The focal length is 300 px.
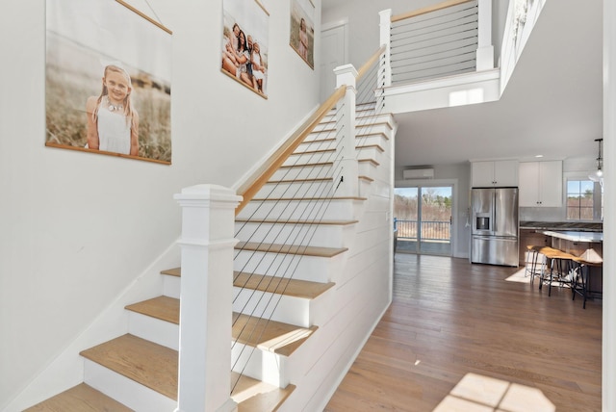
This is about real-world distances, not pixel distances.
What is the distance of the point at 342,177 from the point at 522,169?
612 cm

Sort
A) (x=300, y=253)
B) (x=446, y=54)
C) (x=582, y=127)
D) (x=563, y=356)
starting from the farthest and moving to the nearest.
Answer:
(x=446, y=54) → (x=582, y=127) → (x=563, y=356) → (x=300, y=253)

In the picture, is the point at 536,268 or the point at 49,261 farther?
the point at 536,268

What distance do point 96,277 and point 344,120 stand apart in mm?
2040

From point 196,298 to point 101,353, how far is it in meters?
1.17

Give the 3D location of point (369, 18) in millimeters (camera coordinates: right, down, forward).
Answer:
(1096, -3358, 5316)

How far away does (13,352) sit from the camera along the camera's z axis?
1445 mm

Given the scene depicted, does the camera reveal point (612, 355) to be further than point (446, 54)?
No

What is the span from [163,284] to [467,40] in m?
5.82

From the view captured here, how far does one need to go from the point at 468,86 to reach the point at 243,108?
2.47 meters

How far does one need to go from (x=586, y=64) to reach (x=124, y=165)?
3436 millimetres

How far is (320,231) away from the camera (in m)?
2.13

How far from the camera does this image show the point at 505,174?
630cm

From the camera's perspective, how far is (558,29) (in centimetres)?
185

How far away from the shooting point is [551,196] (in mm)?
6332

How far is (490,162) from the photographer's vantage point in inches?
253

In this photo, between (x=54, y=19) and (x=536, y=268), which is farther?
(x=536, y=268)

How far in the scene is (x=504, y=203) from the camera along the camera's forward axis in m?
6.17

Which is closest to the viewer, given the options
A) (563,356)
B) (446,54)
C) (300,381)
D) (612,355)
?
(612,355)

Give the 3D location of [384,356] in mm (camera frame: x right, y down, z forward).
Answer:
(622, 1224, 2408)

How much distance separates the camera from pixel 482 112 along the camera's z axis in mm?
3486

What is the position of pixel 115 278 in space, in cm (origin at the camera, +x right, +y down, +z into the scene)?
(-123, 47, 191)

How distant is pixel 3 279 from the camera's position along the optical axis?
1402mm
